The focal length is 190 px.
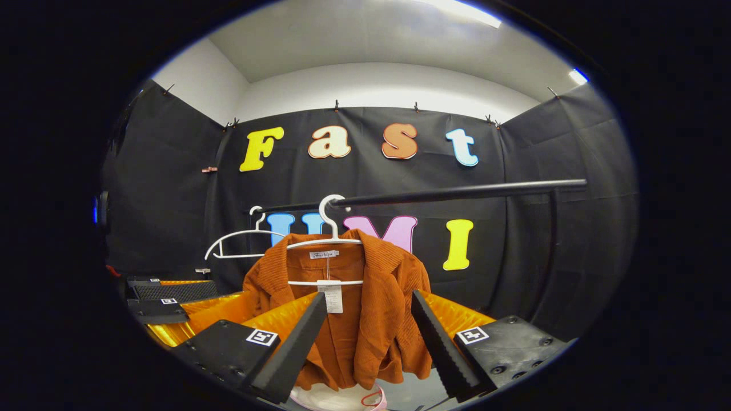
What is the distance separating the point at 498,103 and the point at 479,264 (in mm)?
1946

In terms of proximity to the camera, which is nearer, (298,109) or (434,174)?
(434,174)

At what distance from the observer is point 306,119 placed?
2.981 feet

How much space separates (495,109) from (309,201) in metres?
2.016

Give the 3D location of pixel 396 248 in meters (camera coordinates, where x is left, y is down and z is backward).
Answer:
(-0.057, 0.084, -0.344)

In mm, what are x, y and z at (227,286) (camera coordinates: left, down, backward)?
(846, 527, -766)

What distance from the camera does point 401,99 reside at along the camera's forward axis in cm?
122.7

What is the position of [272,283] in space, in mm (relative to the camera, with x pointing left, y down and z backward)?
(166, 148, -267)

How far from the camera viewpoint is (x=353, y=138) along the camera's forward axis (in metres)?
0.894

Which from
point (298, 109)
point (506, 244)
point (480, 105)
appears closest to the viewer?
point (506, 244)

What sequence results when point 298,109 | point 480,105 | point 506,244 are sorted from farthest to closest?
1. point 480,105
2. point 298,109
3. point 506,244

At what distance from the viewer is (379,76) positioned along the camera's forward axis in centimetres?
129.6

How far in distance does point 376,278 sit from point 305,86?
1.870 metres

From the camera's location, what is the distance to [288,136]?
885 mm

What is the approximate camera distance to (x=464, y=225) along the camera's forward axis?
0.821m

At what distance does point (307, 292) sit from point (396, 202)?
0.268 meters

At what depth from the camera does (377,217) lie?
0.834 metres

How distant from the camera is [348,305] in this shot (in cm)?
32.3

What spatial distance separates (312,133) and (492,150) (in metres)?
1.088

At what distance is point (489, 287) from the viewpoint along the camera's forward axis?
2.566 ft

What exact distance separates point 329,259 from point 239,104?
2119mm

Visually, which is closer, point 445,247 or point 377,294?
point 377,294
